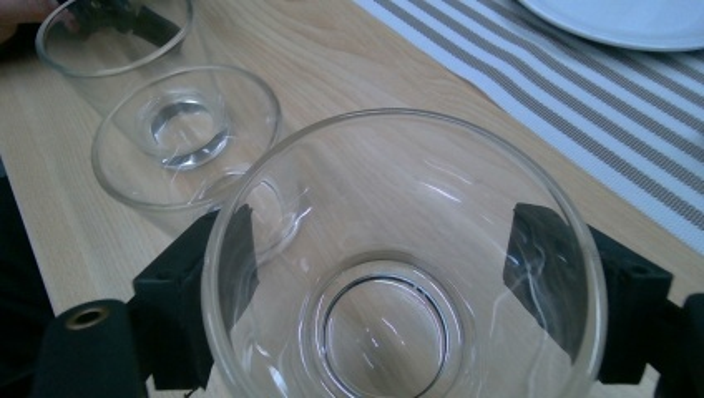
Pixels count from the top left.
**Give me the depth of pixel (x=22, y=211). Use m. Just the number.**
0.220

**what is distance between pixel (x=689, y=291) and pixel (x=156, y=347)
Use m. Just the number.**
0.245

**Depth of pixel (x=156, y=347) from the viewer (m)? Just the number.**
0.064

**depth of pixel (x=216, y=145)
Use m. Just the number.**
0.239

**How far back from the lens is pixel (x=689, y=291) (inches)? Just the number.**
7.3

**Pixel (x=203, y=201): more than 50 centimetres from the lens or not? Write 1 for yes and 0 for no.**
0

